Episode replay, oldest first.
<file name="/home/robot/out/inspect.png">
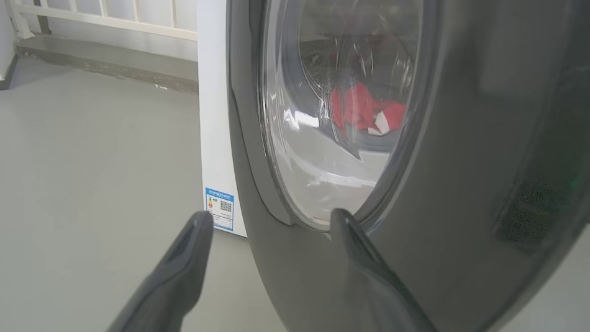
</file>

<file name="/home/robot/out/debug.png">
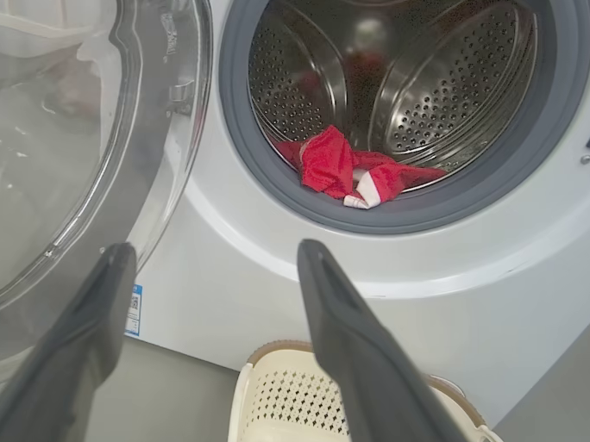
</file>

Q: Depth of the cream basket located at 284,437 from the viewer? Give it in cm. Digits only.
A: 57.3
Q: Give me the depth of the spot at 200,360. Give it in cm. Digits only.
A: 63.5
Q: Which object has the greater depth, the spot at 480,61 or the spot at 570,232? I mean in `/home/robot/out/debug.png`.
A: spot at 480,61
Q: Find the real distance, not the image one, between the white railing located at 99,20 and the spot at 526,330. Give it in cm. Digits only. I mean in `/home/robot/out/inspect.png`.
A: 156.9
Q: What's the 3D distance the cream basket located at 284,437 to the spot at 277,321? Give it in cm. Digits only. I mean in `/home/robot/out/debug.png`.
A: 15.3
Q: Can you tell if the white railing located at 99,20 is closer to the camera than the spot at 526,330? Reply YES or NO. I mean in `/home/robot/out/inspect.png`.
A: NO
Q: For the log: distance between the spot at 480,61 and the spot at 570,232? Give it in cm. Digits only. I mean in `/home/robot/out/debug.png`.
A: 31.3
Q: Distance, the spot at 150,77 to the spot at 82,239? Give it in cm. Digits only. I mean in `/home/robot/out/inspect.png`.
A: 76.0
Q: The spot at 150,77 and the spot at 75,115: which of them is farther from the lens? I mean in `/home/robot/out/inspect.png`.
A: spot at 150,77
